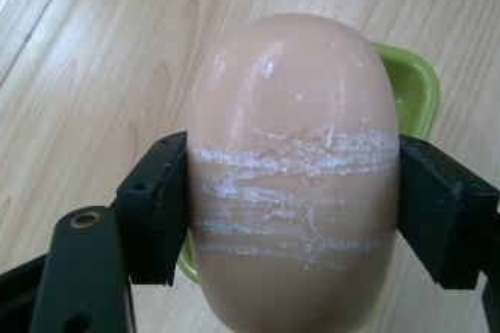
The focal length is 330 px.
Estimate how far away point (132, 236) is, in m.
0.067
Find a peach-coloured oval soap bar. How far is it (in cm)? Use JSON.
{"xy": [293, 140], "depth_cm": 7.1}
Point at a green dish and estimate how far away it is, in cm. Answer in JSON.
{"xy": [411, 73], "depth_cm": 15.0}
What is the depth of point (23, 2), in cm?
23.9
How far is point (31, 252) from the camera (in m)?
0.200
